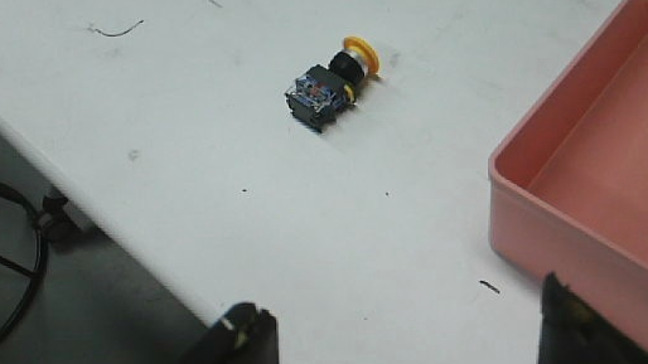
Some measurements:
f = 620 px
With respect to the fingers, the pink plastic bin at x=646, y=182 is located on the right.
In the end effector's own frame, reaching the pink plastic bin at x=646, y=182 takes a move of 18.0 cm to the right, 9.4 cm down and 32.9 cm forward.
